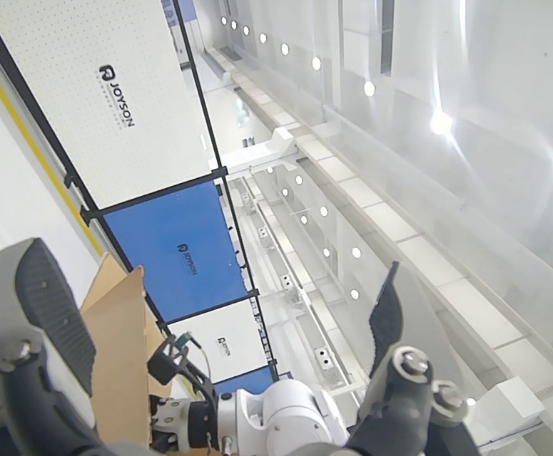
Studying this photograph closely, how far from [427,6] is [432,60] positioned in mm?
1245

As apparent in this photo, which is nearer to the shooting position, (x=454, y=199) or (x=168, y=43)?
(x=168, y=43)

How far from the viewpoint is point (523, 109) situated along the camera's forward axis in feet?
25.296

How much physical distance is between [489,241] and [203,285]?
8233 millimetres

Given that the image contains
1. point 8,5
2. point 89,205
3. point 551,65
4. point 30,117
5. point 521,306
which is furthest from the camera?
point 521,306

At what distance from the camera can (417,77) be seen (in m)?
9.669

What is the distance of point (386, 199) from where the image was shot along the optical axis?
11.399m

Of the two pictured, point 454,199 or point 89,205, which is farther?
point 454,199

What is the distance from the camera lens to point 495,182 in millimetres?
8727

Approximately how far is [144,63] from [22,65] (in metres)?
0.740

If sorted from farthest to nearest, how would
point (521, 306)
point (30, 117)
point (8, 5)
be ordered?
1. point (521, 306)
2. point (30, 117)
3. point (8, 5)

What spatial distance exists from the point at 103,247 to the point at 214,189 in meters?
1.076

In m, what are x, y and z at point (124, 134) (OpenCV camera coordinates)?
(-1.058, -0.668, 2.296)

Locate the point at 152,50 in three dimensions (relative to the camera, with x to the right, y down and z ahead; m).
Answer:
(-0.771, -1.118, 2.083)

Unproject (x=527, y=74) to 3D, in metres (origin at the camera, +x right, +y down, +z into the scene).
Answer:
(4.988, -3.066, 7.422)

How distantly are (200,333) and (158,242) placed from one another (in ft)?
4.558

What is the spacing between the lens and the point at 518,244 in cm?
852.2

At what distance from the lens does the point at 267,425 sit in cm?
38.9

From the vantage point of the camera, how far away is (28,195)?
5.889 ft

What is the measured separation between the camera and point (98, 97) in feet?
6.933

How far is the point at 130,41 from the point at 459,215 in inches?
372.21

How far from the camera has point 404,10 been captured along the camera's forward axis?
9.333 metres

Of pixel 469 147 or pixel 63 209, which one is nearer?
pixel 63 209
